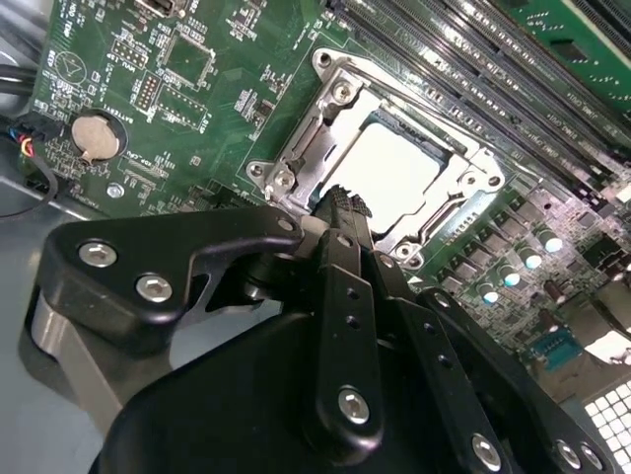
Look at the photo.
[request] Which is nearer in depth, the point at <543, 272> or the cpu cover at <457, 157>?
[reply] The cpu cover at <457, 157> is nearer the lens.
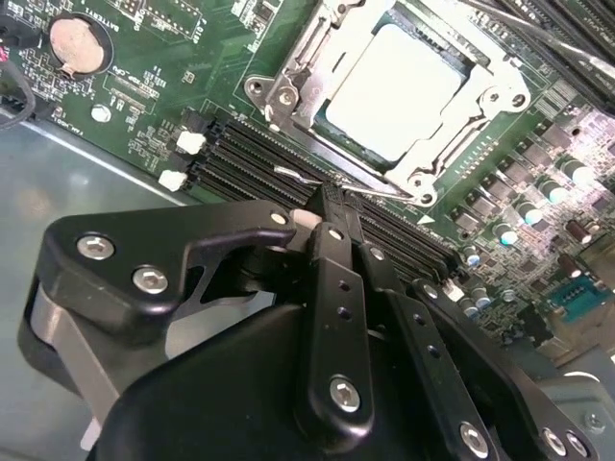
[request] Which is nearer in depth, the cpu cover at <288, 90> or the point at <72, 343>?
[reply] The point at <72, 343> is nearer the lens.
